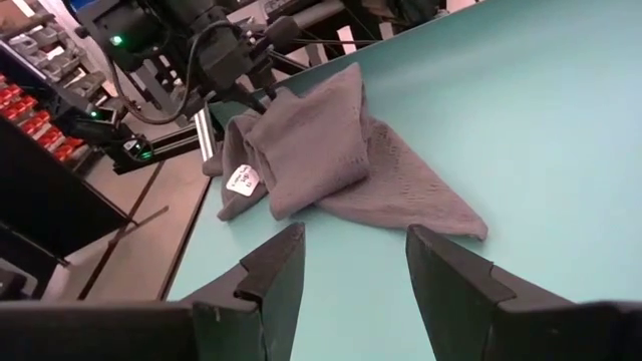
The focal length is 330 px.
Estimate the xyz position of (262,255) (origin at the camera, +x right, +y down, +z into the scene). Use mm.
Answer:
(-16, 18, 78)

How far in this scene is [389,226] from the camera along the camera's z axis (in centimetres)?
35.9

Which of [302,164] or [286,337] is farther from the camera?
[302,164]

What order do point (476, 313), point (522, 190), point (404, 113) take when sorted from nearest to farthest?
point (476, 313), point (522, 190), point (404, 113)

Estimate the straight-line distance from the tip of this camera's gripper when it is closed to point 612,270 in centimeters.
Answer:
25.8

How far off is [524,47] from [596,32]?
9.3 cm

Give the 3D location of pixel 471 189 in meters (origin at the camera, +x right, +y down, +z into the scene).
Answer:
(0.162, 0.008, 0.359)

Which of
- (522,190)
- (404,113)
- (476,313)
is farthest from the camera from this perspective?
(404,113)

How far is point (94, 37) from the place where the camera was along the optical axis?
1.171 feet

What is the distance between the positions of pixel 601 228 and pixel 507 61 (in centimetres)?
34.1

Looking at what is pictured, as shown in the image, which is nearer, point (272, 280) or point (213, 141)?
point (272, 280)

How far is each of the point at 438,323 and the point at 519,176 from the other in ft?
1.06

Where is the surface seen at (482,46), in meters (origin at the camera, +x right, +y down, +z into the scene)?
(0.279, -0.243, 0.577)

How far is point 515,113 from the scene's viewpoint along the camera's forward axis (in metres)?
0.42

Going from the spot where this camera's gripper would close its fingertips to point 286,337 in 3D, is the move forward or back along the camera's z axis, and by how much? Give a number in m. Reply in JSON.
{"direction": "back", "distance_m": 0.029}

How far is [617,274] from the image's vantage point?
0.24m

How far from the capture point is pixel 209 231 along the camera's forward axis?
49.5cm

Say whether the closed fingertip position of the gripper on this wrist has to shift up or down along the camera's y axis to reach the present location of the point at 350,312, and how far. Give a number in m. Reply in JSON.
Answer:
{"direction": "down", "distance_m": 0.104}

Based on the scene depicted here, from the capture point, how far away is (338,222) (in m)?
0.40

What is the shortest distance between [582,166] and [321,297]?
0.30 meters

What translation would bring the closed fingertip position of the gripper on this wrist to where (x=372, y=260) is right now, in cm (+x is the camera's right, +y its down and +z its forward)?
(3.8, 6.4, 23.0)

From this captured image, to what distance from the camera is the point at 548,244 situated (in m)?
0.28

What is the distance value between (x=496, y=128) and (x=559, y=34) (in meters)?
0.25

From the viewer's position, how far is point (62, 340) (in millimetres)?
34

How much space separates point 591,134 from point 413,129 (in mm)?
208

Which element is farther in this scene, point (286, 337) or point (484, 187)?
point (484, 187)

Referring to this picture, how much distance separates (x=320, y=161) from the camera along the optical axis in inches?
16.78
